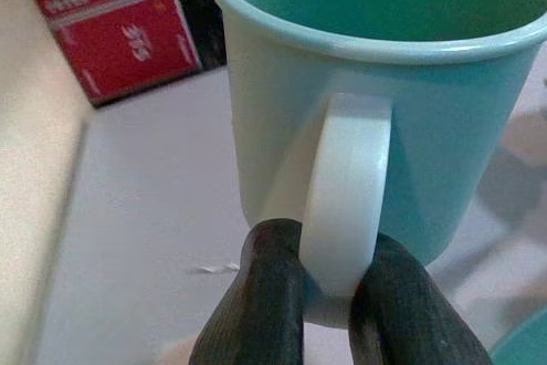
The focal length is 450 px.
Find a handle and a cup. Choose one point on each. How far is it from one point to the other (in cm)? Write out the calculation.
Handle: at (346, 185), depth ≈ 7.6 cm
Cup: at (384, 49), depth ≈ 7.9 cm
Gap across the image ≈ 2.5 cm
Depth gap = 7.9 - 7.6 = 0.3 cm
Straight-line distance = sqrt(gap across the image^2 + depth gap^2) = sqrt(2.5^2 + 0.3^2) = 2.5 cm
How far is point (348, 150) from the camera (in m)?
0.079
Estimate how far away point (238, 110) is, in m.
0.116
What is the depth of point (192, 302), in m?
0.260
